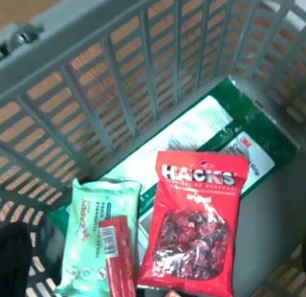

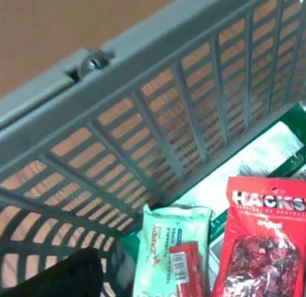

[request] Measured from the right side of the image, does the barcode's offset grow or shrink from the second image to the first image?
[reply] grow
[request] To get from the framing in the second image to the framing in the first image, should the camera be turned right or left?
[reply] right
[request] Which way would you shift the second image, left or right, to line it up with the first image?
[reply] left
